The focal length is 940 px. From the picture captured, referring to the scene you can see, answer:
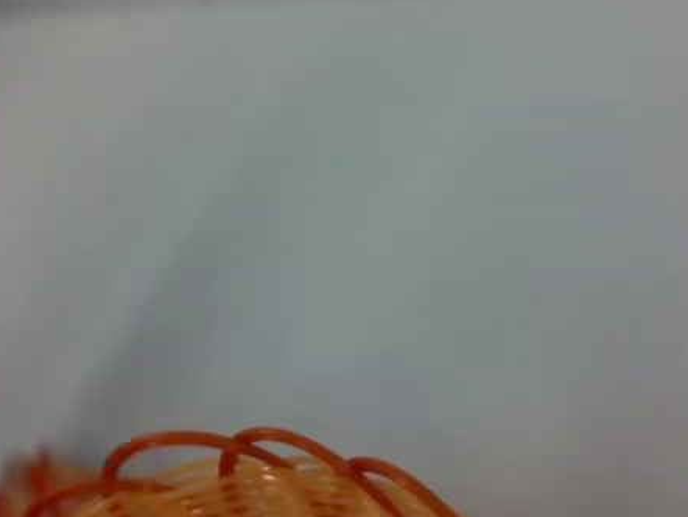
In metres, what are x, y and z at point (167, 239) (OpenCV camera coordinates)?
(-0.088, -0.010, 0.469)

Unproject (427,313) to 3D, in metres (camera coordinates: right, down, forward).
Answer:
(0.031, 0.021, 0.354)

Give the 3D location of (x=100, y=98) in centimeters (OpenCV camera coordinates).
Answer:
(-15.3, -10.0, 59.1)

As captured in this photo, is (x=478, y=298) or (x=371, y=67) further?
(x=371, y=67)

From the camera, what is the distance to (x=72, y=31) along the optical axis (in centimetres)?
67.0

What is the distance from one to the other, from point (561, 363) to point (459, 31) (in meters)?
0.190

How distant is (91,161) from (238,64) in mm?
106

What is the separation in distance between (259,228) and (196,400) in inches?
3.45

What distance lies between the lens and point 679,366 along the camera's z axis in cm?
28.9

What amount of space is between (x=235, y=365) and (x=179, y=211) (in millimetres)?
115

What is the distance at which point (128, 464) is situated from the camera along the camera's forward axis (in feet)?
1.272

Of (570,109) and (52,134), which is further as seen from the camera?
(52,134)

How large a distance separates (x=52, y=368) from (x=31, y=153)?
19.0 cm

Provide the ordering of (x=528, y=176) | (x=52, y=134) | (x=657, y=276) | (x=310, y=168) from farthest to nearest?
1. (x=52, y=134)
2. (x=310, y=168)
3. (x=528, y=176)
4. (x=657, y=276)

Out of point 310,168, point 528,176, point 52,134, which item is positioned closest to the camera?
point 528,176

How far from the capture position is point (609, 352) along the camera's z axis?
0.304 m

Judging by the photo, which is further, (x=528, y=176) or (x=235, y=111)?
(x=235, y=111)

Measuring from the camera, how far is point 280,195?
0.441 meters

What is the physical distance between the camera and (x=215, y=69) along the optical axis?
538 mm

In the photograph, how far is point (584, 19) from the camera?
0.400m

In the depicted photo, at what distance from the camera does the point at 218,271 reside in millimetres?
433

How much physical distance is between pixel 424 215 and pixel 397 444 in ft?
0.330

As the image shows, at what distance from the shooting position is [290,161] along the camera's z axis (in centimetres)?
45.2
